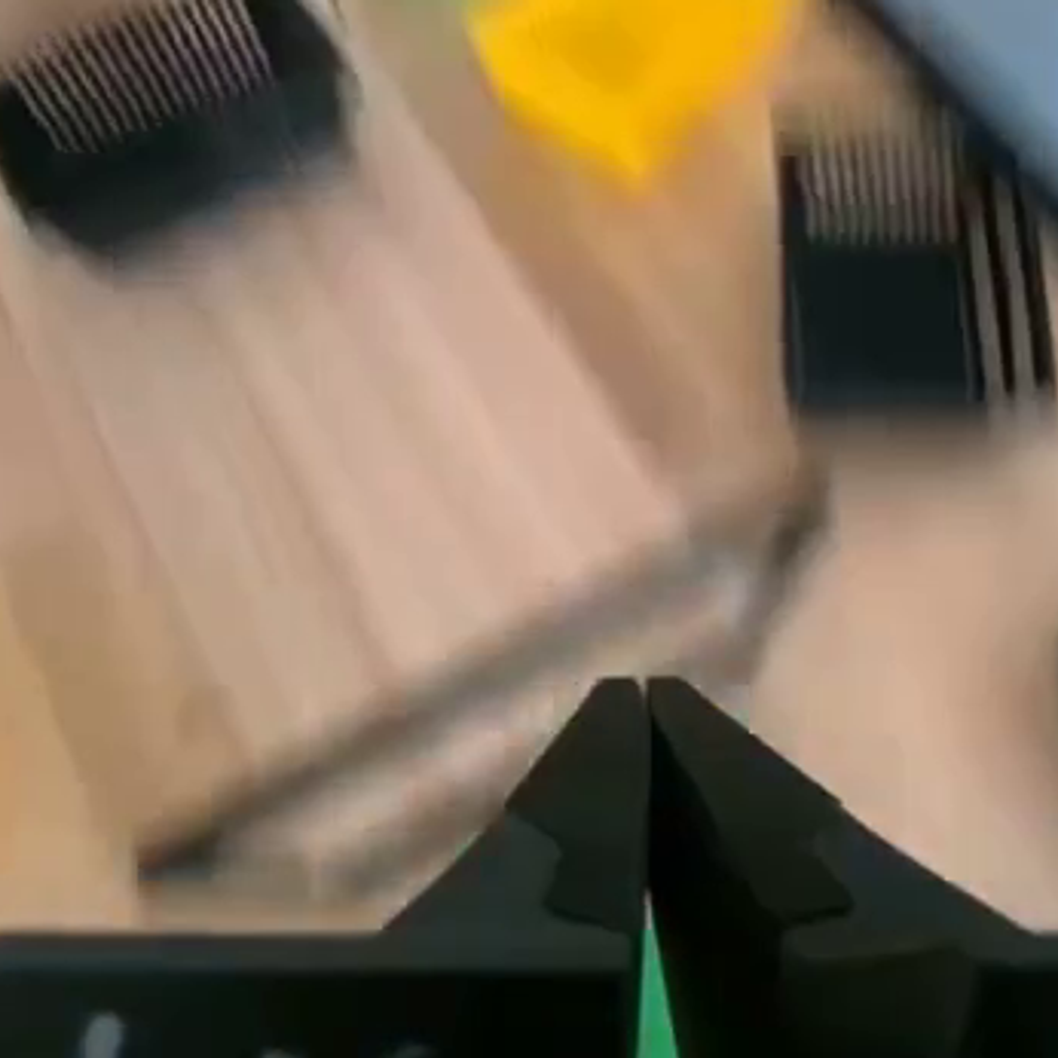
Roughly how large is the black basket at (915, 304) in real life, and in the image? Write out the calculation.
Real span ≈ 12.1 cm
Opposite edges: (784, 271), (1041, 263)
Apparent span = √((1041 - 784)² + (271 - 263)²) = 257 px
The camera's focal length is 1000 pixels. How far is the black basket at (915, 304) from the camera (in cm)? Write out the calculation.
Depth = focal length · real span / apparent span = 1000 · 12.1 / 257 = 47.1 cm
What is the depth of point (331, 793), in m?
0.424
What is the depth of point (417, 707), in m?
0.433
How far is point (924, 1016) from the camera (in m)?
0.043
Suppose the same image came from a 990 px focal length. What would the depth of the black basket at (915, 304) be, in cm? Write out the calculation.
Depth = focal length · real span / apparent span = 990 · 12.1 / 257 = 46.6 cm
